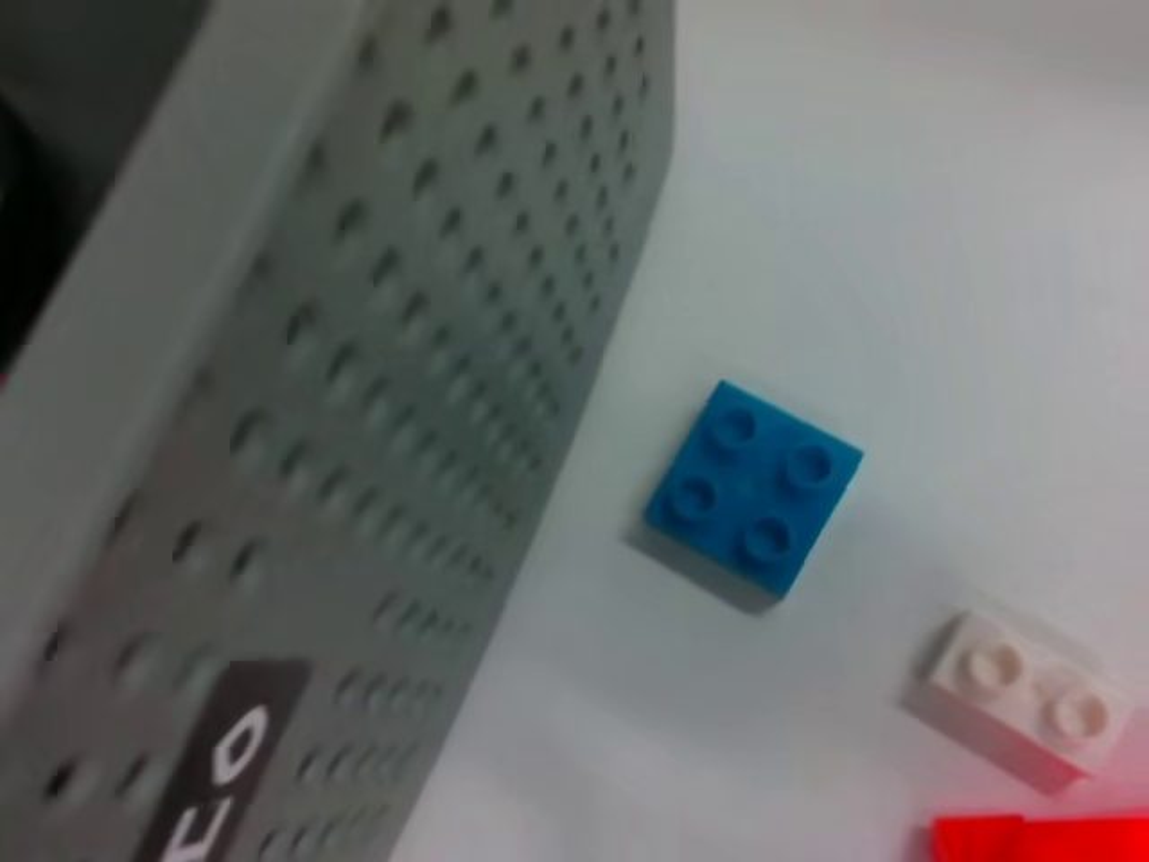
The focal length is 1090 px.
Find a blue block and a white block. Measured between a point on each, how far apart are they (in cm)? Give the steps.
Blue block: at (754, 491), depth ≈ 20.8 cm
White block: at (1017, 694), depth ≈ 19.3 cm
Offset across the image ≈ 5.5 cm
Depth offset = 20.8 - 19.3 = 1.5 cm
Straight-line distance = √(offset across the image² + depth offset²) = √(5.5² + 1.5²) = 5.7 cm
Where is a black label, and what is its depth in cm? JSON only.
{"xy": [227, 773], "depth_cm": 11.4}
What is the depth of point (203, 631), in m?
0.099
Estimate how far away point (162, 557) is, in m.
0.088
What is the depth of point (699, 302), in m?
0.228
